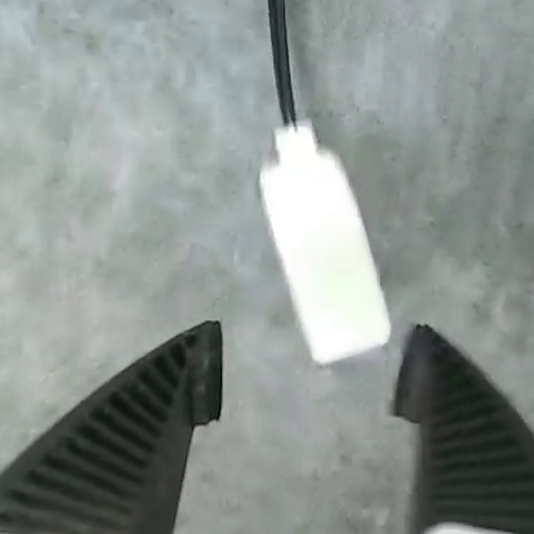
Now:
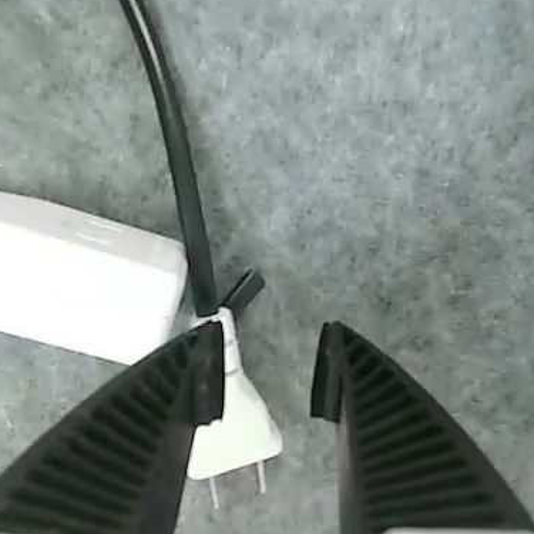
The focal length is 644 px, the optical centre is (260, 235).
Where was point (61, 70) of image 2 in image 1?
out of view
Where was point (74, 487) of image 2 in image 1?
on the gripper
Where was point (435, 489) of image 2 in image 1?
on the gripper
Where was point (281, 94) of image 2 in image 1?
out of view
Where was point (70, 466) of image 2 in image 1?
on the gripper
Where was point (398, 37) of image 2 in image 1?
out of view
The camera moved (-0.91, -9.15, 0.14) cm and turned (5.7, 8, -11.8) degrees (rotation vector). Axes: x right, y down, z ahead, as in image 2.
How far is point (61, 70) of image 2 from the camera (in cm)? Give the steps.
Same point in image 1: out of view, so can't triangulate
Estimated depth ≈ 14.4 cm
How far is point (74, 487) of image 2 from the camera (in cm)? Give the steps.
Same point in image 1: it moves with the camera, so can't triangulate
Estimated depth ≈ 8.7 cm
